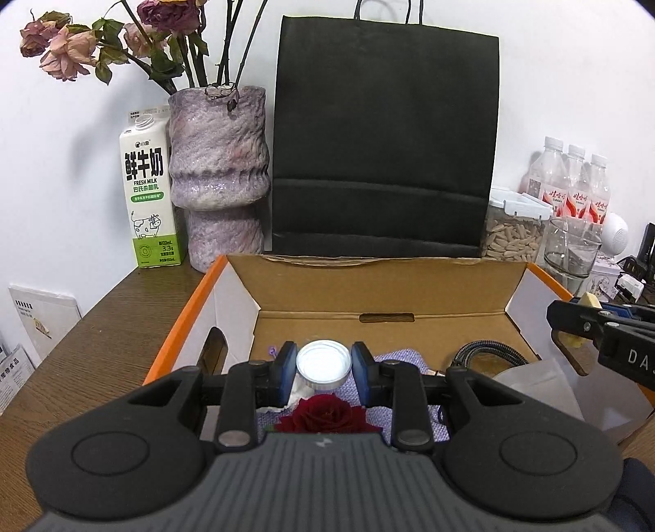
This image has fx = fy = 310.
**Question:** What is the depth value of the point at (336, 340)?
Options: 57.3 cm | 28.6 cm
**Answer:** 28.6 cm

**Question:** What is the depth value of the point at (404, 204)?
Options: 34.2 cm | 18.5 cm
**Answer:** 34.2 cm

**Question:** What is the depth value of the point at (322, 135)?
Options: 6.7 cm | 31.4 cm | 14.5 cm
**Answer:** 31.4 cm

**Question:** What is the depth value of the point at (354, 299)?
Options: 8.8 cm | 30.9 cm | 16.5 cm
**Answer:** 30.9 cm

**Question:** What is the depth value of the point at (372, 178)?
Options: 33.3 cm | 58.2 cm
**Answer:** 33.3 cm

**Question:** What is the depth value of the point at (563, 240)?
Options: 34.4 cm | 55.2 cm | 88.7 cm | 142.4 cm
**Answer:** 34.4 cm

